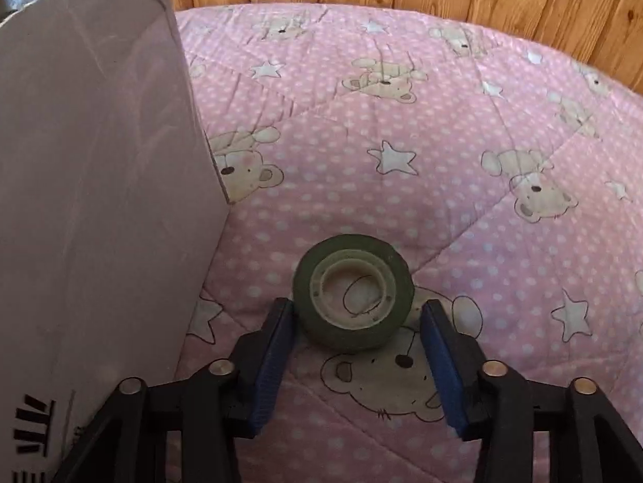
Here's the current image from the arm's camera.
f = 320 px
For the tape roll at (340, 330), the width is 4.6 cm.
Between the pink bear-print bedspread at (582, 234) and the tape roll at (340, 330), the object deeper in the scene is the pink bear-print bedspread.
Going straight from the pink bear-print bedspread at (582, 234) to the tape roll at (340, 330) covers 15.1 cm.
